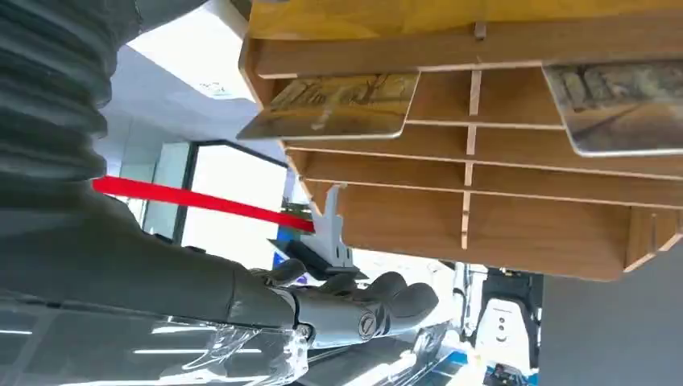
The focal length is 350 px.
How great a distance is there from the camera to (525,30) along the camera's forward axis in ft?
0.431

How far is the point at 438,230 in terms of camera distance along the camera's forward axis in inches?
10.50

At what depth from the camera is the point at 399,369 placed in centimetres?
509.5

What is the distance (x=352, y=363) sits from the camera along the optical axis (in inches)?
233.33

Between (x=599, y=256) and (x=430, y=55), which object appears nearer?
(x=430, y=55)

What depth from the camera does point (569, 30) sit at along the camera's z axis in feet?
0.414

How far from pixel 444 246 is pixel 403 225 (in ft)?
0.112

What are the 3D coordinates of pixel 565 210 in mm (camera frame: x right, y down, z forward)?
(157, 10, 243)

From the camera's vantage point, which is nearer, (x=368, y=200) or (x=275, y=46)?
(x=275, y=46)

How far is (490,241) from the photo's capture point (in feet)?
0.834

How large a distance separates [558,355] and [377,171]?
10.84 inches

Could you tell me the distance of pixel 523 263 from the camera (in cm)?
24.4

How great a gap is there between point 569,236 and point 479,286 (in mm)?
2071

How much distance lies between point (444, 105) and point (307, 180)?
107 mm

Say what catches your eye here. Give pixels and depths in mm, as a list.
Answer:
- box [482,202]: 261 mm

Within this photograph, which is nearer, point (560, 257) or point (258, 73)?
point (258, 73)

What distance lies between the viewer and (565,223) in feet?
0.792

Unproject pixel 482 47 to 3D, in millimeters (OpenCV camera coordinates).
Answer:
(55, -58, 135)
